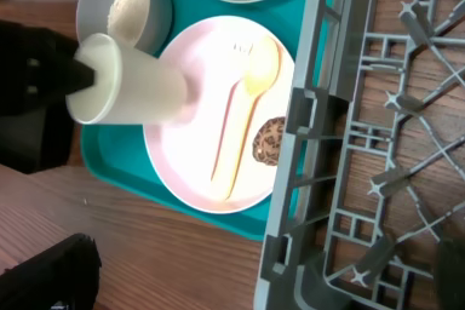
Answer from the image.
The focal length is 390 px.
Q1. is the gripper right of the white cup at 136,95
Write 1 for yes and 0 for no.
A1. 1

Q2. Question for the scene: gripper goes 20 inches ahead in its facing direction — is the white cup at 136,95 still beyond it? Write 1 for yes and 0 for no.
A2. 0

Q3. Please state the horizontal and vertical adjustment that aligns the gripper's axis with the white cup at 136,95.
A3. left: 4.3 inches, then down: 2.1 inches

